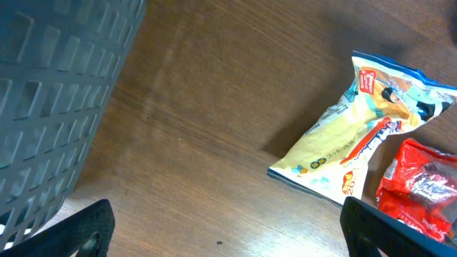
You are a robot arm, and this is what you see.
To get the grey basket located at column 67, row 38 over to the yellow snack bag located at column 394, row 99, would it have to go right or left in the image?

Right

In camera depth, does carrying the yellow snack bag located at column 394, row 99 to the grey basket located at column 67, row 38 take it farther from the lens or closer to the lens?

Closer

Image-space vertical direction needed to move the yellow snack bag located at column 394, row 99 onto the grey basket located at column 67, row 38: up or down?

Up

